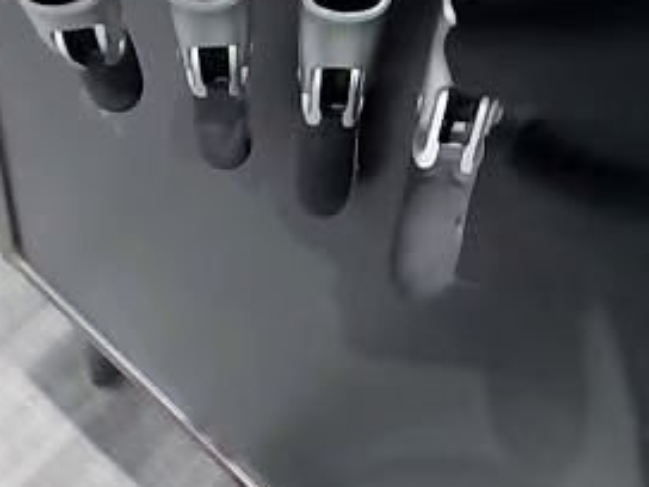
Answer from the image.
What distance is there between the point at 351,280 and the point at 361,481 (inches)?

I get 4.5 inches.

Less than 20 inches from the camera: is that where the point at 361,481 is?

yes

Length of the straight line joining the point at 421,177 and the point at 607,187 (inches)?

Roughly 4.5 inches.

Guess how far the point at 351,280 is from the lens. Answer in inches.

It's roughly 8.8 inches from the lens.

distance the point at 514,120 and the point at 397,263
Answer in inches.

Straight line: 5.3 inches.

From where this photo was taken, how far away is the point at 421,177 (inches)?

The point at 421,177 sits about 7.1 inches away.

